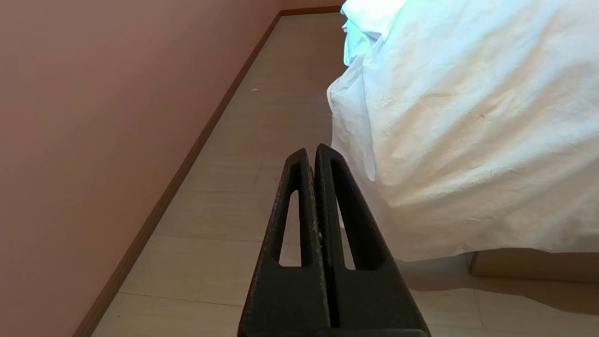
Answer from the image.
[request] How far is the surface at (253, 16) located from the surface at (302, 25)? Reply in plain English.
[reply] The distance of the surface at (253, 16) from the surface at (302, 25) is about 21.0 in.
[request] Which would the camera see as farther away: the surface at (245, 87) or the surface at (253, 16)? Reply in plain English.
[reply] Between the surface at (245, 87) and the surface at (253, 16), the greater distance from the camera belongs to the surface at (253, 16).
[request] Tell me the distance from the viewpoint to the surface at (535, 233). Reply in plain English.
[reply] The surface at (535, 233) is at a depth of 20.2 in.
